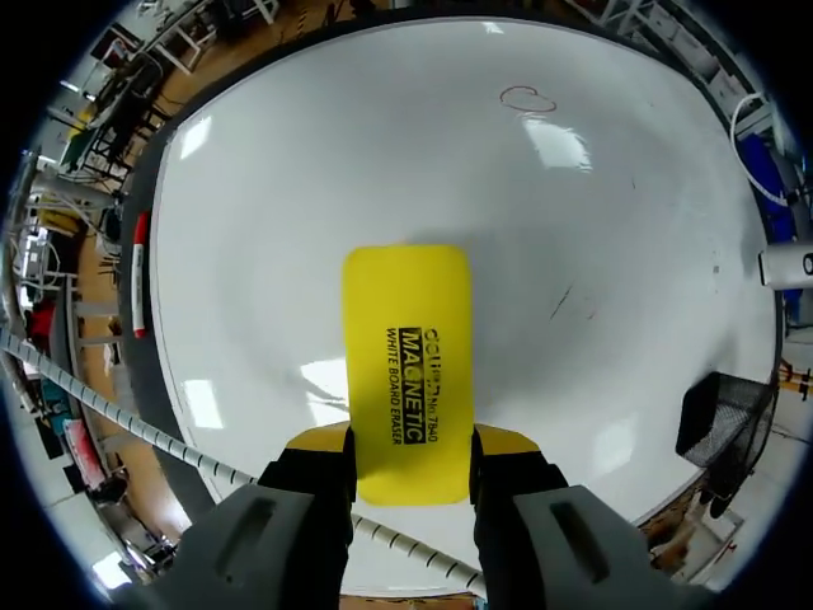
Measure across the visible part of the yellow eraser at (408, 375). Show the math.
True size ≈ 4.3 cm
Edges: (348, 376), (471, 374)
Size in the image = √((471 - 348)² + (376 - 374)²) = 123 px
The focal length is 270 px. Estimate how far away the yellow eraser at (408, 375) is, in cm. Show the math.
Distance = focal length · true size / size in the image = 270 · 4.3 / 123 = 9.4 cm
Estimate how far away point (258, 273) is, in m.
0.163
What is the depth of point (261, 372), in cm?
16.3
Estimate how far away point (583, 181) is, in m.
0.145
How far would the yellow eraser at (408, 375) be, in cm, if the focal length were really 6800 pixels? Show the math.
Distance = focal length · true size / size in the image = 6800 · 4.3 / 123 = 237.7 cm
